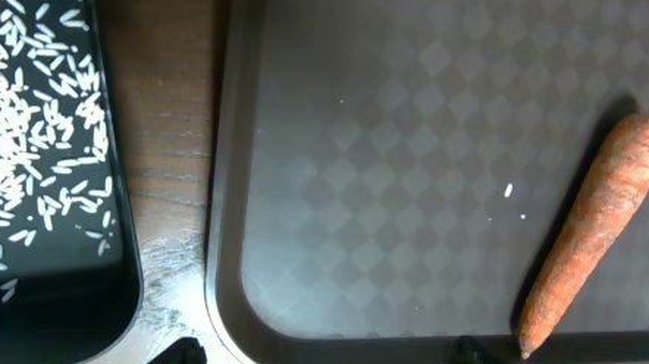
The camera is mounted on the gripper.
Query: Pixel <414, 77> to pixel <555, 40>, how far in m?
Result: 0.073
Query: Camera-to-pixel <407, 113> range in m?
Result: 0.207
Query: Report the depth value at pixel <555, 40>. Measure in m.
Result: 0.221
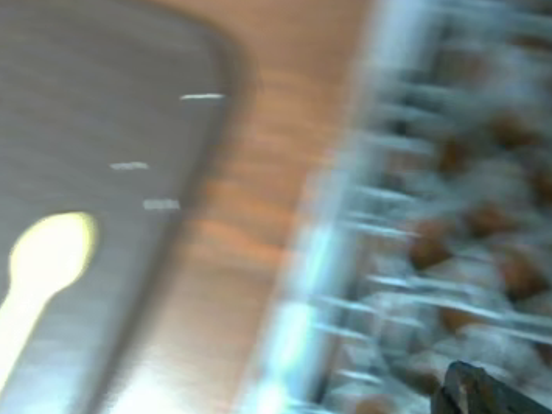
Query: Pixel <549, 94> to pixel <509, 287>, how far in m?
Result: 0.112
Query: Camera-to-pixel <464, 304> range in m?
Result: 0.294
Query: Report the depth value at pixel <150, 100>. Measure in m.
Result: 0.321
